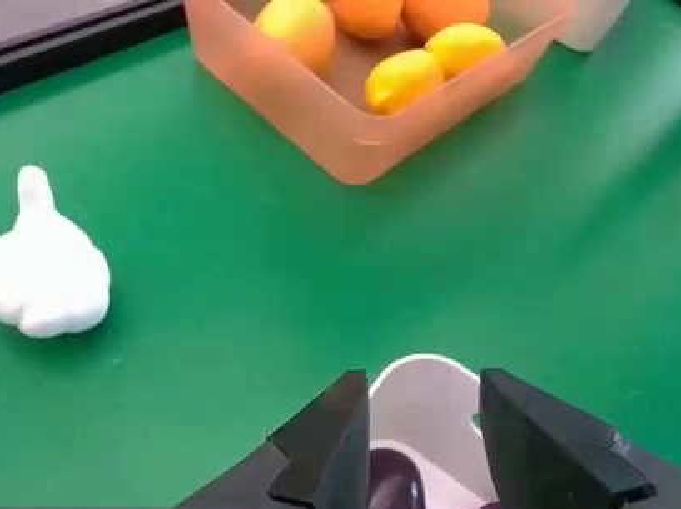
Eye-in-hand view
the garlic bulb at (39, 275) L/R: Left.
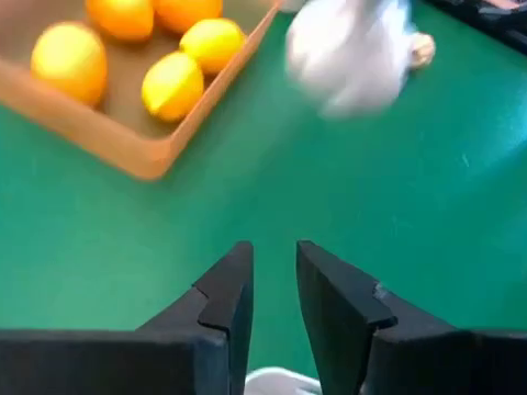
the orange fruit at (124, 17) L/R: Left.
